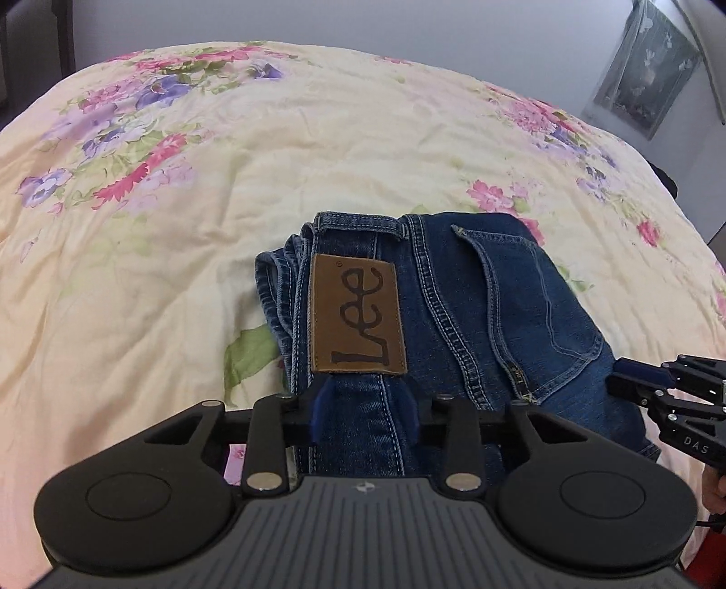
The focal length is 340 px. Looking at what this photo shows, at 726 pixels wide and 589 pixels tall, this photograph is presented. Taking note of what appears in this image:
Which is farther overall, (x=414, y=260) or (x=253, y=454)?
(x=414, y=260)

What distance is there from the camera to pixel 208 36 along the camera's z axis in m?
1.279

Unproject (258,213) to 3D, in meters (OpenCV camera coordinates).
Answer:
(-0.089, -0.077, 0.270)

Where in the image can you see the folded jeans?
(453, 307)

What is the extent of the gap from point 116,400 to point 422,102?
0.602 m

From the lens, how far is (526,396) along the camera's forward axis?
0.591 feet

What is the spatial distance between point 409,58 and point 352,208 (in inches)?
71.14

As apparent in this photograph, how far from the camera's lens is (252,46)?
624mm

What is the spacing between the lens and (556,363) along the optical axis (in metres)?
0.212

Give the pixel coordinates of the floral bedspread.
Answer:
(181, 253)

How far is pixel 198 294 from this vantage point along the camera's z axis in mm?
210

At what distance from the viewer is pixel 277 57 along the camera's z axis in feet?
1.809

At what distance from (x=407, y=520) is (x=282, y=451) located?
35 millimetres

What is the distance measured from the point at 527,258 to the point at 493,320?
0.307 ft

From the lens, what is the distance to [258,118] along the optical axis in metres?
0.357

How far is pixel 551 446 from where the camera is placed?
0.216 feet

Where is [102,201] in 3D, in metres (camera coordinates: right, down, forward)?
(-0.248, -0.097, 0.240)

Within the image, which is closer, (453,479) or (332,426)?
(453,479)

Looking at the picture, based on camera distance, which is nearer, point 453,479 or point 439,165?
point 453,479
